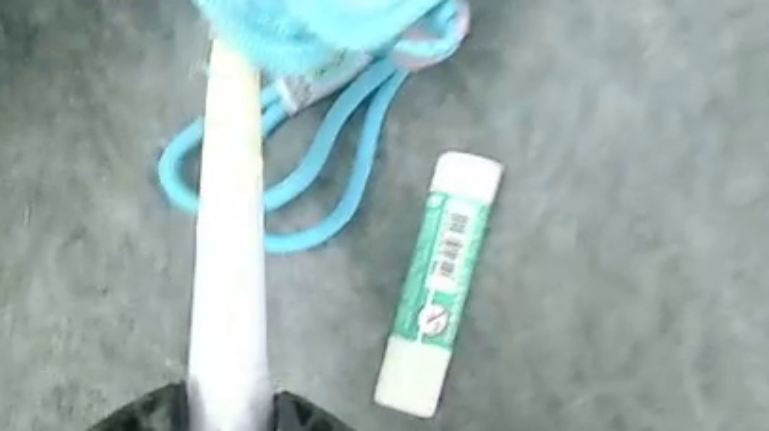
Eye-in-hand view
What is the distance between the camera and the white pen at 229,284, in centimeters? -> About 15.4 cm
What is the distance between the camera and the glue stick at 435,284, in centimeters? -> About 26.5 cm
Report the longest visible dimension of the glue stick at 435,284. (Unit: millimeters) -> About 83 mm
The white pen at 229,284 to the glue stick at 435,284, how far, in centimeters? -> About 12.5 cm
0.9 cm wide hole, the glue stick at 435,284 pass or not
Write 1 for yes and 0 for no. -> 0
